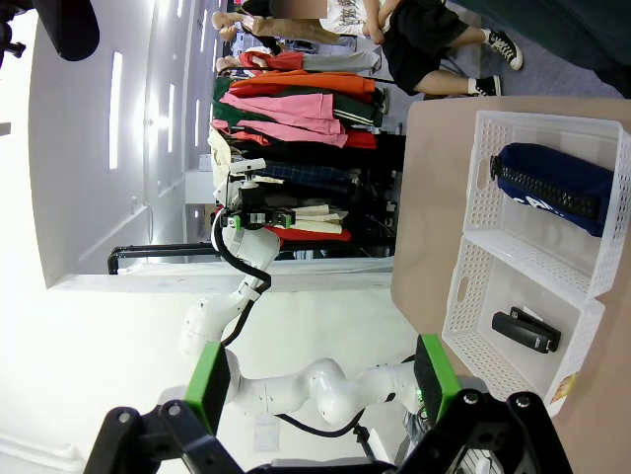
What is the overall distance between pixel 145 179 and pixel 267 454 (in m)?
3.178

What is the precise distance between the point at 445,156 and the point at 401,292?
430mm

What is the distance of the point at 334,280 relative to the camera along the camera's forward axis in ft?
7.348

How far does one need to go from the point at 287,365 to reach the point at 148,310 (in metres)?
0.923

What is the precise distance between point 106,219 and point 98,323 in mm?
1261

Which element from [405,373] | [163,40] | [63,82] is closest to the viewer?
[405,373]

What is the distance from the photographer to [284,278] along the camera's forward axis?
223.3 centimetres

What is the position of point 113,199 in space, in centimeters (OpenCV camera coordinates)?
(-187.7, -39.3, 293.7)

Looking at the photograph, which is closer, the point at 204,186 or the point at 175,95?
the point at 175,95

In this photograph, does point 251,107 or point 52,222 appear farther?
point 52,222

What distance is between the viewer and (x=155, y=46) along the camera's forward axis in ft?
11.214

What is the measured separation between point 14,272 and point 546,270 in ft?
8.559

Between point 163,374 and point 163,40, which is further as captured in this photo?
point 163,40

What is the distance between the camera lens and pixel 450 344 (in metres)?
0.623

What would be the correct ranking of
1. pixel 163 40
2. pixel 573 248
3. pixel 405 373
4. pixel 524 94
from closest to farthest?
pixel 573 248 < pixel 405 373 < pixel 524 94 < pixel 163 40

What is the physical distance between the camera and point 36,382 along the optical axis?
1.880 meters

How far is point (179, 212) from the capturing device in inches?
214.04

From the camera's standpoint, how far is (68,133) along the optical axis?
6.529 ft

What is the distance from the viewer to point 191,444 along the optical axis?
0.269ft

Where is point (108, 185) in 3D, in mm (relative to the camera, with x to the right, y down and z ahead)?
(-1857, -512, 2806)

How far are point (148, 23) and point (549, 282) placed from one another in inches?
164.47

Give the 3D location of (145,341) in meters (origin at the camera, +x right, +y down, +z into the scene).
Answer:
(-1.044, 0.601, 1.958)

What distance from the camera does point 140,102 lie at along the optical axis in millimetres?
3327
